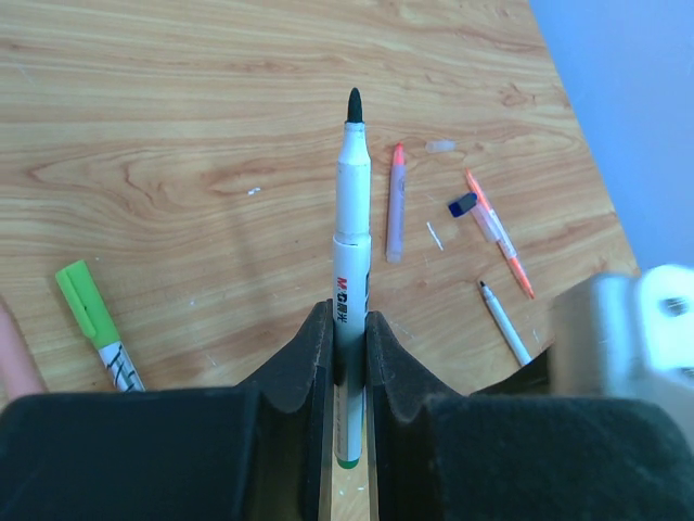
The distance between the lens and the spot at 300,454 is 0.065m.
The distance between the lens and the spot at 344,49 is 0.349m.
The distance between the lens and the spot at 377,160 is 0.334m.
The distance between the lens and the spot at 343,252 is 0.108m.
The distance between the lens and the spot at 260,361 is 0.236m.
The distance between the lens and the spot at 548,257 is 0.443m.
